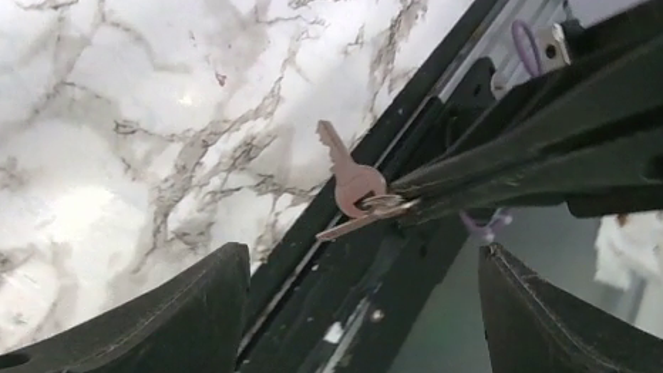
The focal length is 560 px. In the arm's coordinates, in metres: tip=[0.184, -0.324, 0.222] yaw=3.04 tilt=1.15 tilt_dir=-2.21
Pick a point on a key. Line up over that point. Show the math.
Key: pixel (357, 181)
Going straight down, the gripper lands at: (71, 225)
Error right in the picture: about 0.033 m
Error up in the picture: about 0.020 m
Picture right, in the arm's axes = (cos(yaw), sin(yaw)) = (cos(3.04), sin(3.04)) = (-0.995, 0.101)
Picture up, in the arm's axes = (-sin(yaw), cos(yaw)) = (-0.101, -0.995)
Move = error right * picture right + error up * picture up = 0.033 * (-0.995, 0.101) + 0.020 * (-0.101, -0.995) = (-0.035, -0.017) m
Target = tip + move = (0.184, -0.324) + (-0.035, -0.017) = (0.149, -0.341) m
Distance to move = sqrt((-0.035)^2 + (-0.017)^2) = 0.039 m
Lined up already (within 0.02 m)? 0.039 >= 0.02, so no
